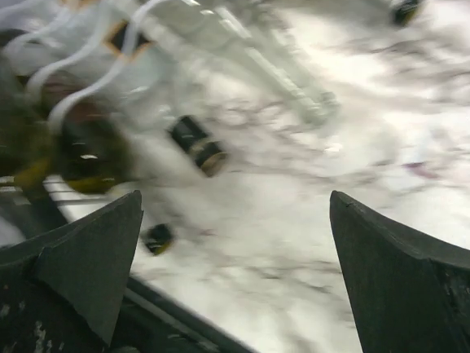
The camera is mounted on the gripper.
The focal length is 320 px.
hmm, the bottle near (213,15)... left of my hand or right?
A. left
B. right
A. left
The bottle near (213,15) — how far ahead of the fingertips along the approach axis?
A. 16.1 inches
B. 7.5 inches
B. 7.5 inches
